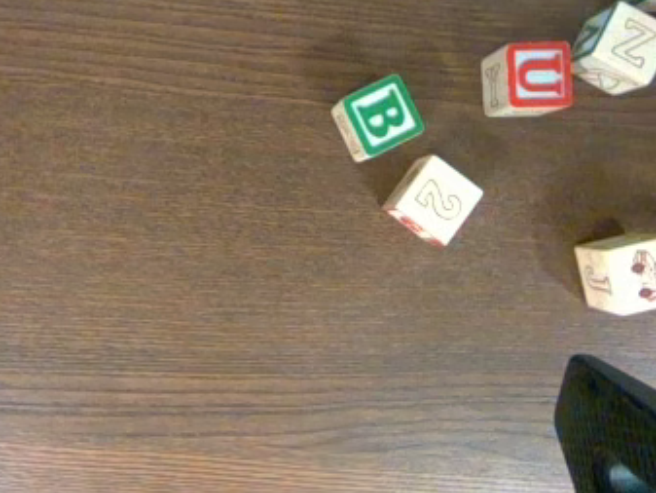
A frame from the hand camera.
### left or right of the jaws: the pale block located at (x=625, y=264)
Right

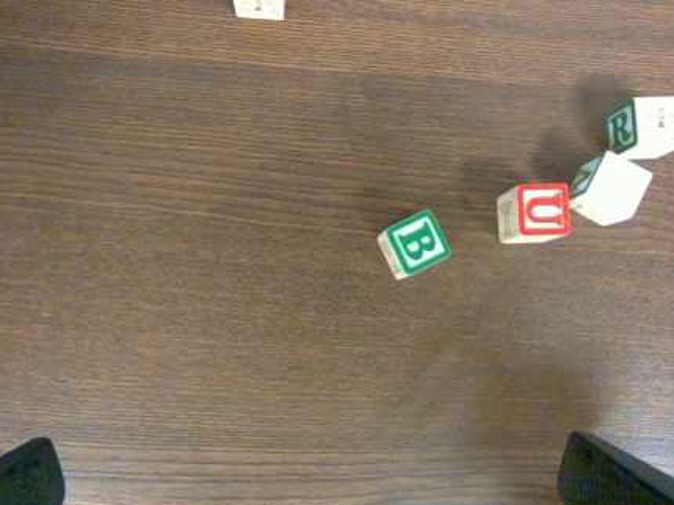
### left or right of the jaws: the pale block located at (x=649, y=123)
Right

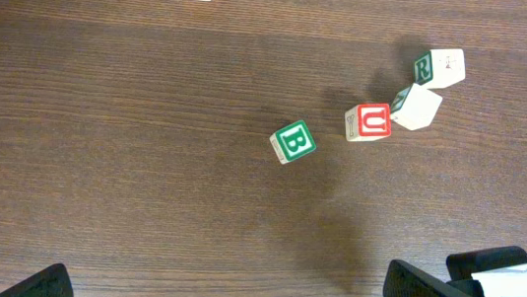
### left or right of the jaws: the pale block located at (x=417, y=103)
Right

